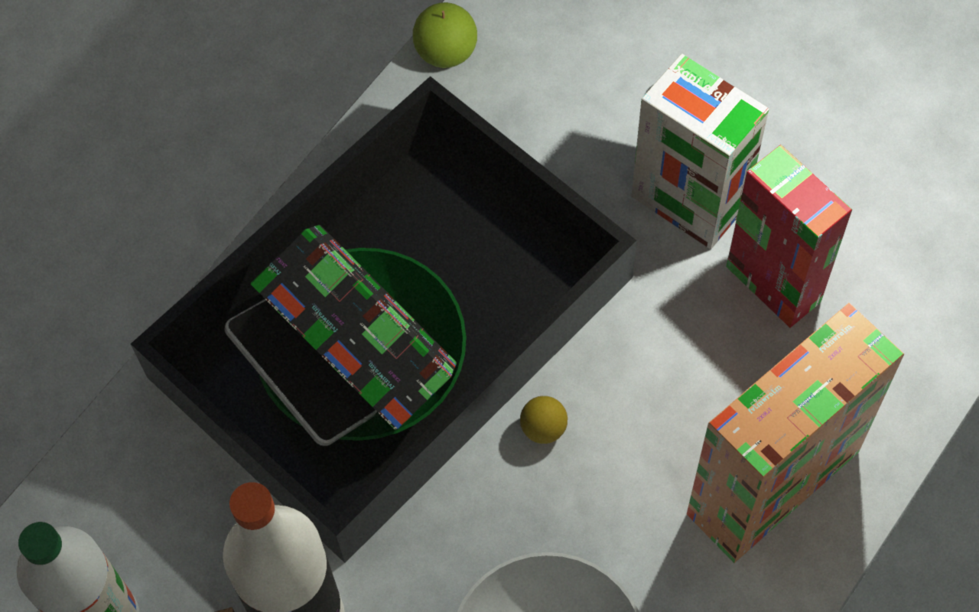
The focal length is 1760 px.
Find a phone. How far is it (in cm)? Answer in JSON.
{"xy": [298, 374], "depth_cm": 154.2}
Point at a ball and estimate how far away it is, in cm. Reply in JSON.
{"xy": [544, 419], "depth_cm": 154.8}
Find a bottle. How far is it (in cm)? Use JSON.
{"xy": [69, 572], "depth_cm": 135.6}
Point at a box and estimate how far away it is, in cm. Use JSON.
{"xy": [696, 149], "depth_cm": 153.6}
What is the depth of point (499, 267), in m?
1.66
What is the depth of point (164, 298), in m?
2.66
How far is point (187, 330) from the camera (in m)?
1.59
